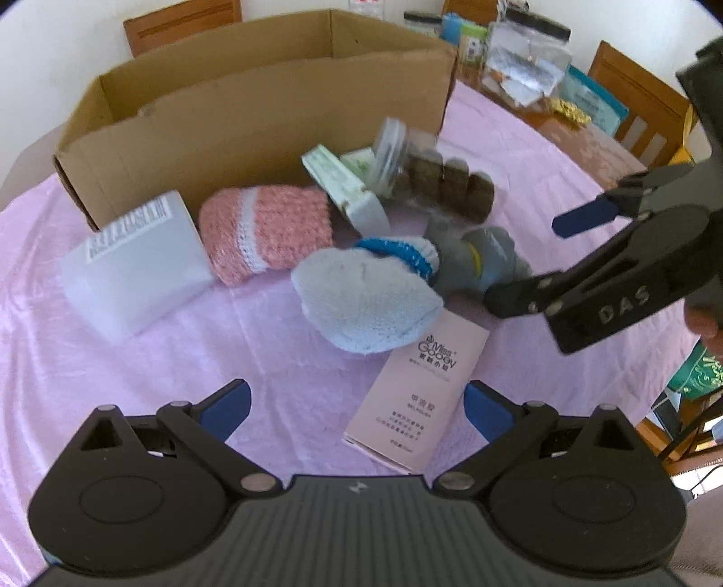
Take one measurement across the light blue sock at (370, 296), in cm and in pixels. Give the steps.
Actual size ≈ 5.6 cm
Edges: (303, 312), (427, 283)
Apparent size = √((427 - 303)² + (312 - 283)²) = 127 px
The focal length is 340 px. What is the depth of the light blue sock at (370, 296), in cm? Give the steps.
Depth = focal length · actual size / apparent size = 340 · 5.6 / 127 = 15.0 cm
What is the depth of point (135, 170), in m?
0.16
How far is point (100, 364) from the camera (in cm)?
16.5
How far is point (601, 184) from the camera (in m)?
0.29
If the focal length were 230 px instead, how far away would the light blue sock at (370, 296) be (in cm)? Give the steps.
Depth = focal length · actual size / apparent size = 230 · 5.6 / 127 = 10.1 cm
